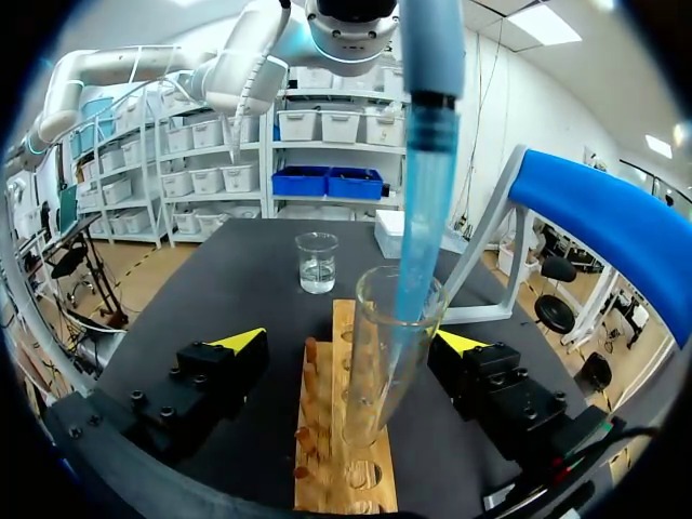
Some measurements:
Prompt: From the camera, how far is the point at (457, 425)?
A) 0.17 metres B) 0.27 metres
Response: A

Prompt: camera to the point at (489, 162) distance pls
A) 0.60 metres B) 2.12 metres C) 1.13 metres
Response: B

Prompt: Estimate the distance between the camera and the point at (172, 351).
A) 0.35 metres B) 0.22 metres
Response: B

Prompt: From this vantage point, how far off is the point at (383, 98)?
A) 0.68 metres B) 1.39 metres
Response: B

